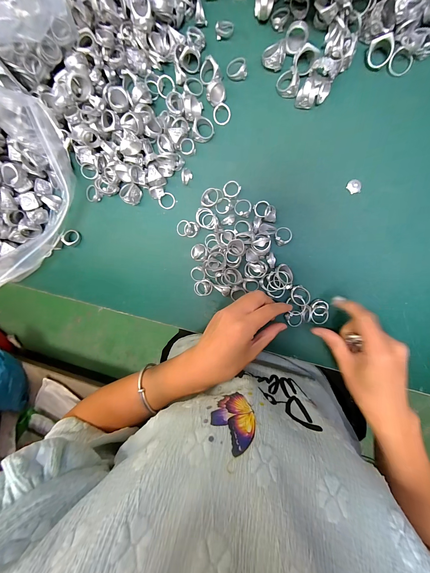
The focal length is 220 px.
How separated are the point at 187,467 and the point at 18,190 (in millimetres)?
385

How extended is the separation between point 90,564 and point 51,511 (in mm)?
70

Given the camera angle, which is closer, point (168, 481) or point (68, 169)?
point (168, 481)

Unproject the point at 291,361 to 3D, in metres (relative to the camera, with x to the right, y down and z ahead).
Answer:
(0.119, 0.116, 0.346)

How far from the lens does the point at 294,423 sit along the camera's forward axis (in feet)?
0.65

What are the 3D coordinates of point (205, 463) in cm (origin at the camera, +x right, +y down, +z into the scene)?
(-0.7, 12.2, 15.4)

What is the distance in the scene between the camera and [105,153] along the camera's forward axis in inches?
11.63

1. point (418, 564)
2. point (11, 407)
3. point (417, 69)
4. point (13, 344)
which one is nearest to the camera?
point (418, 564)

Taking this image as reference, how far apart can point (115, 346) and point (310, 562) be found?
3.744ft

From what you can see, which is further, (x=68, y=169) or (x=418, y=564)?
(x=68, y=169)

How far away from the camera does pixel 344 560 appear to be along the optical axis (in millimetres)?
132

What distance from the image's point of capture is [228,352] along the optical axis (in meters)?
0.23

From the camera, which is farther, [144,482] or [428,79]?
[428,79]

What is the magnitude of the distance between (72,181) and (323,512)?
437mm

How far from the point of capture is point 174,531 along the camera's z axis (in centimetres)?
13.1

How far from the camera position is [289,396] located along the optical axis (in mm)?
240

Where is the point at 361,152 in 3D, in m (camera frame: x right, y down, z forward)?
(0.178, -0.164, 0.272)

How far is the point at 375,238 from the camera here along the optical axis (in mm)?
276

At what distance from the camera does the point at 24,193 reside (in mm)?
307

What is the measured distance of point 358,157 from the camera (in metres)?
0.27

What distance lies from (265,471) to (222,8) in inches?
19.29

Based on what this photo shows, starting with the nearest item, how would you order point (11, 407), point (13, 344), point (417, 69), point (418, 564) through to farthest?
point (418, 564) < point (417, 69) < point (11, 407) < point (13, 344)

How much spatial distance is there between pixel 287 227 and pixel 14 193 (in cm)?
37.8
